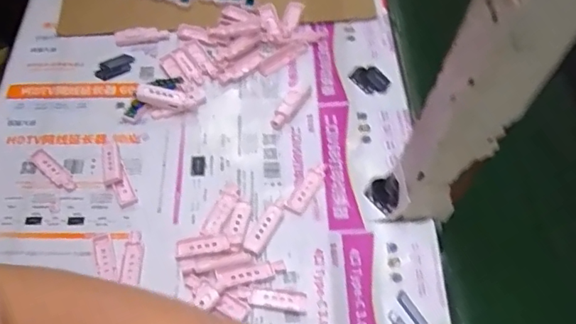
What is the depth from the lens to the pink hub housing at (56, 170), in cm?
46.6
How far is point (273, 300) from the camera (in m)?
0.394
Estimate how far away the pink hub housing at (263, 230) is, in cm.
42.7
